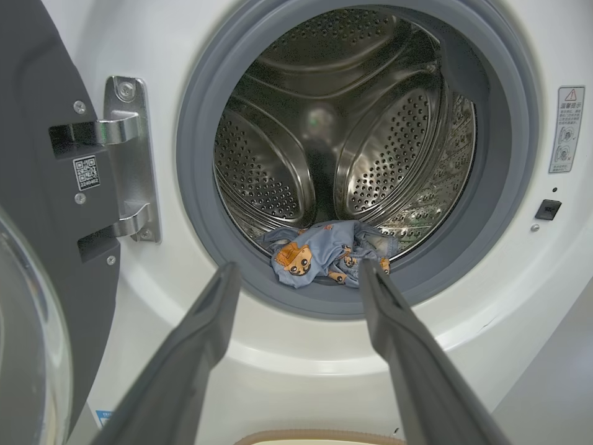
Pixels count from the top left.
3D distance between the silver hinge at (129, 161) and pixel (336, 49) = 13.9 in
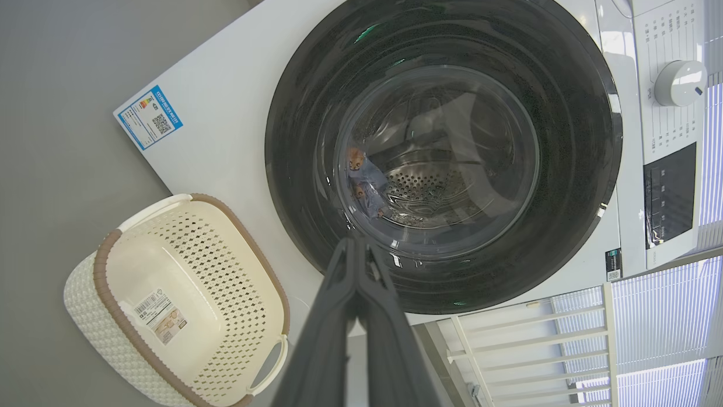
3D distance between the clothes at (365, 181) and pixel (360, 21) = 10.0 in
